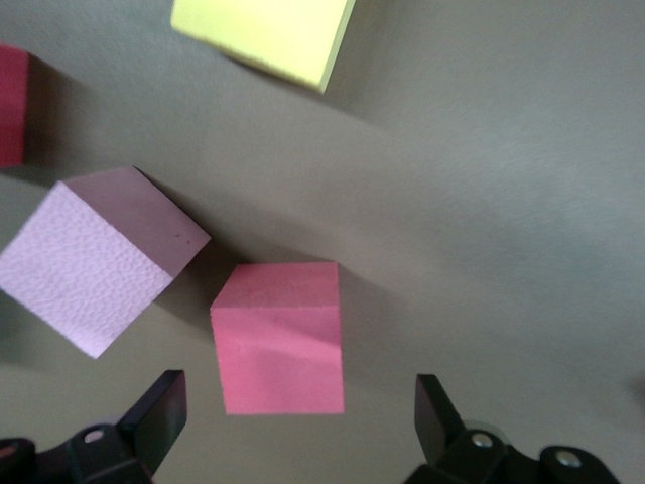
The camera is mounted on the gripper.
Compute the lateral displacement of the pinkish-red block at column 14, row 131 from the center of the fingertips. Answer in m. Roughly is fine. Best guess: 0.16 m to the left.
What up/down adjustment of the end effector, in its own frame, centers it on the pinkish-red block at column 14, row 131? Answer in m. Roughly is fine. Move the gripper 0.12 m up.
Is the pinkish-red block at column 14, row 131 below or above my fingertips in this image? In the image, the pinkish-red block at column 14, row 131 is above the fingertips.
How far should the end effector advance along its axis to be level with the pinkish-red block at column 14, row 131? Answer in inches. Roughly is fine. The pinkish-red block at column 14, row 131: 2 in.
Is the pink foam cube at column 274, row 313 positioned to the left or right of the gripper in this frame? That's left.
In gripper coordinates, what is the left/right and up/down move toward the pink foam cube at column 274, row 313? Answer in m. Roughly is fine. Move the gripper 0.01 m to the left and 0.03 m up.
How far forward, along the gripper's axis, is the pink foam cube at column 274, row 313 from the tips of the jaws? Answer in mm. Still 16 mm.
